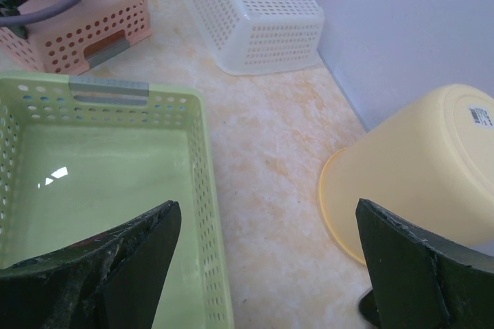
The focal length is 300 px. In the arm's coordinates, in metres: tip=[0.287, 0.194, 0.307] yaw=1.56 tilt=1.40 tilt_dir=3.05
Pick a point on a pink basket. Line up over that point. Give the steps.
Pink basket: at (75, 40)
Spot straight below the gripper: (176, 283)
Error right in the picture ≈ -0.190 m
Error up in the picture ≈ 0.292 m
Picture right, in the arm's axes = (cos(yaw), sin(yaw)) = (cos(1.56), sin(1.56)) = (0.011, 1.000)
Picture up, in the arm's axes = (-sin(yaw), cos(yaw)) = (-1.000, 0.011)
Move = error right · picture right + error up · picture up = -0.190 · (0.011, 1.000) + 0.292 · (-1.000, 0.011) = (-0.294, -0.187) m
New position = tip + move = (0.287, 0.194) + (-0.294, -0.187) = (-0.007, 0.007) m
Distance to move = √((-0.294)² + (-0.187)²) = 0.348 m
Already lined up (within 0.02 m)? 0.348 ≥ 0.02, so no
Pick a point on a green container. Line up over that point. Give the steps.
Green container: at (99, 147)
Spot straight below the gripper: (176, 283)
Error right in the picture ≈ -0.131 m
Error up in the picture ≈ 0.170 m
Picture right, in the arm's axes = (cos(yaw), sin(yaw)) = (cos(1.56), sin(1.56)) = (0.011, 1.000)
Picture up, in the arm's axes = (-sin(yaw), cos(yaw)) = (-1.000, 0.011)
Move = error right · picture right + error up · picture up = -0.131 · (0.011, 1.000) + 0.170 · (-1.000, 0.011) = (-0.171, -0.129) m
New position = tip + move = (0.287, 0.194) + (-0.171, -0.129) = (0.116, 0.065) m
Distance to move = √((-0.171)² + (-0.129)²) = 0.214 m
Already lined up (within 0.02 m)? 0.214 ≥ 0.02, so no
